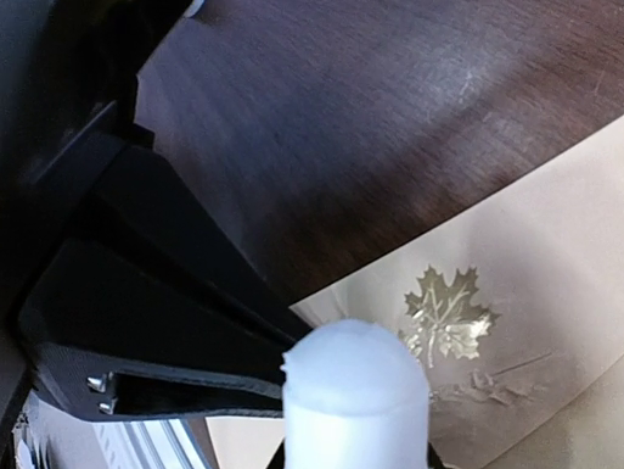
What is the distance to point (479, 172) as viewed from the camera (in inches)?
3.57

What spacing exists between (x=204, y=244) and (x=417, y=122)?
0.204 feet

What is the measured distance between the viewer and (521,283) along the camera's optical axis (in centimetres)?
8.2

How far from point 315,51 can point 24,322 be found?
11.9 centimetres

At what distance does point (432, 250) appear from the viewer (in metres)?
0.10

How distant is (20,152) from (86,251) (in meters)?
0.03

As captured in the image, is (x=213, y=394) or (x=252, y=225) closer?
(x=213, y=394)

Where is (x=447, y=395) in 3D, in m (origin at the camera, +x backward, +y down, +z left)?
(-0.091, 0.039, -0.032)

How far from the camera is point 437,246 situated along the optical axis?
0.10 m

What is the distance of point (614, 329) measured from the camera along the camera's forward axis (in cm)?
6.6

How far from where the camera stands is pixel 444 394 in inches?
3.61

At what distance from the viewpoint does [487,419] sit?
0.275 ft

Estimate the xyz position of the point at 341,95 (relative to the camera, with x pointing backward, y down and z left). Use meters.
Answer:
(-0.123, -0.043, -0.009)

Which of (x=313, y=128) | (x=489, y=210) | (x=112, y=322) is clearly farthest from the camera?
(x=313, y=128)

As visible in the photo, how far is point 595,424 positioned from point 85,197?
0.370 feet

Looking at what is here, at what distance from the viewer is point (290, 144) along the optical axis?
0.447 feet

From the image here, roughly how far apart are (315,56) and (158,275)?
0.301ft

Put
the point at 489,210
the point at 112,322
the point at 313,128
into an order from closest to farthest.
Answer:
1. the point at 112,322
2. the point at 489,210
3. the point at 313,128

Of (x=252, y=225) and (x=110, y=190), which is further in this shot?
(x=252, y=225)

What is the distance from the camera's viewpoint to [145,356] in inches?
2.57

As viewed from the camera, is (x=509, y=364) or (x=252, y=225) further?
(x=252, y=225)

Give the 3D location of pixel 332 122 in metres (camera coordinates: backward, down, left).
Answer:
(-0.124, -0.034, -0.006)
